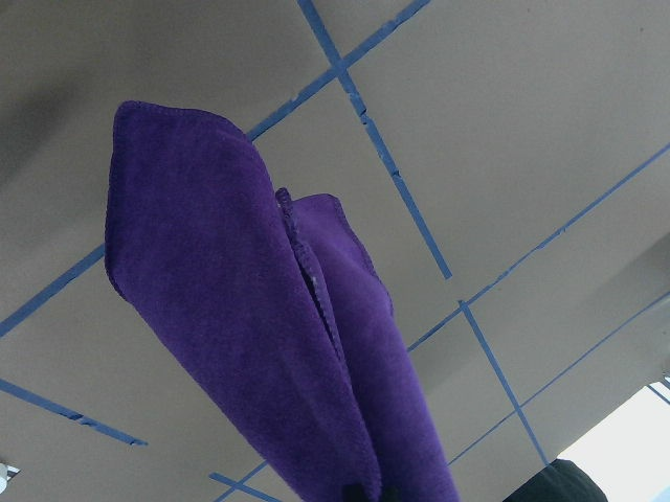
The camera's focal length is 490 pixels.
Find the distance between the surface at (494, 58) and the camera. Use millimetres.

468 millimeters

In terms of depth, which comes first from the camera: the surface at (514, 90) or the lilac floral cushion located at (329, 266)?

There isn't a lilac floral cushion in this view.

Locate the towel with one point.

(271, 356)

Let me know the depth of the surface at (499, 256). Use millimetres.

649 millimeters

